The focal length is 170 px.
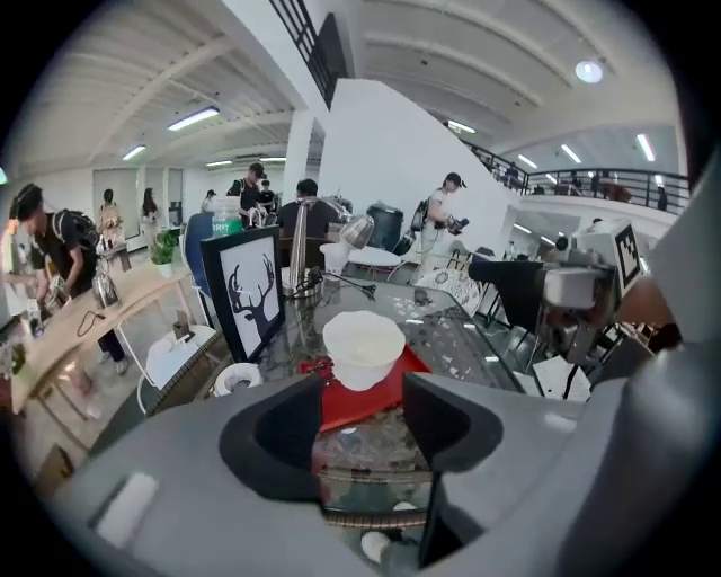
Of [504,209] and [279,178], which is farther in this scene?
[279,178]

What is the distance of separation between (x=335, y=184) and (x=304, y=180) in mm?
1611

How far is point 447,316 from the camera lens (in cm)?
48.1

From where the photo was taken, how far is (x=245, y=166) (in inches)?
145.96

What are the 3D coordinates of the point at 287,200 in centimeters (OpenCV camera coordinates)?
(-108.2, -131.1, 220.6)

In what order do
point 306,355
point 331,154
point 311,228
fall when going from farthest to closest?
point 331,154, point 311,228, point 306,355

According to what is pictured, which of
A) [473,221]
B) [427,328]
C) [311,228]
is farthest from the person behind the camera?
[473,221]

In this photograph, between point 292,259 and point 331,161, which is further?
point 331,161

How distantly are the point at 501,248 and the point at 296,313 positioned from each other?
18.000 feet

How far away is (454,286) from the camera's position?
3.024 ft

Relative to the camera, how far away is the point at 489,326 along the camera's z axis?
193.4 centimetres

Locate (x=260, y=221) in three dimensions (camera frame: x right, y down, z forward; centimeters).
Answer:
(-123.3, -83.3, 181.8)

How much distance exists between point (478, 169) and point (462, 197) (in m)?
0.690

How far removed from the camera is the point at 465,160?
2434mm

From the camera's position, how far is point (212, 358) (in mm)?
227

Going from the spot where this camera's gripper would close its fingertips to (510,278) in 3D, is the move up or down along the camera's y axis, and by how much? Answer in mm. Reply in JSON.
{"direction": "up", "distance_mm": 67}

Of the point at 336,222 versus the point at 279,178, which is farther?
the point at 279,178

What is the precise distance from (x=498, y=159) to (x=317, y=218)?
5.408 meters

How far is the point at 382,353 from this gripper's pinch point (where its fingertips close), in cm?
9.7

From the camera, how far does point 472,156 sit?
7.829 ft

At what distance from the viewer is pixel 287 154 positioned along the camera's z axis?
195.8 centimetres

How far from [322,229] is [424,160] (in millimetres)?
2498

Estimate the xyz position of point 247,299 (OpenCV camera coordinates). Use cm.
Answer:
(-16.6, 1.4, 22.0)

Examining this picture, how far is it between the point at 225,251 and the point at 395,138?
11.417 feet

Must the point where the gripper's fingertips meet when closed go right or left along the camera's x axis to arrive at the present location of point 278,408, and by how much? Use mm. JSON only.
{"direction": "left", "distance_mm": 49}

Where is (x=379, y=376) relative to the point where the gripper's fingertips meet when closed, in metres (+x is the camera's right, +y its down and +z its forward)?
(0.014, 0.059, 0.095)

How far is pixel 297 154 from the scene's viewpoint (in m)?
1.975
